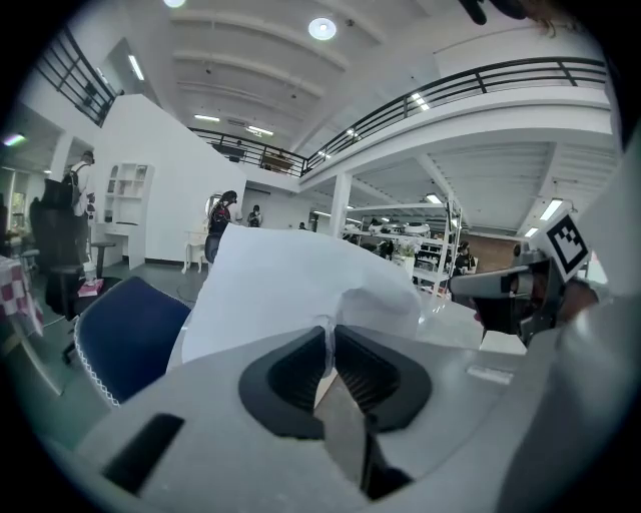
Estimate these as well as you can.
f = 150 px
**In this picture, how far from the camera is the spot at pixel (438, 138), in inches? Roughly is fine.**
48

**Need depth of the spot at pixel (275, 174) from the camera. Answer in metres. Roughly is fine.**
4.18

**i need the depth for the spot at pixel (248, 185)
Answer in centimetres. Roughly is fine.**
447

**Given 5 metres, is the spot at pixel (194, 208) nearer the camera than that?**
Yes

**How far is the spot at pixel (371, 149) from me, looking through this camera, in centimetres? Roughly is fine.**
212

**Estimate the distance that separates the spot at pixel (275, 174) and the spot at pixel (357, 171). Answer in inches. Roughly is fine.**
108

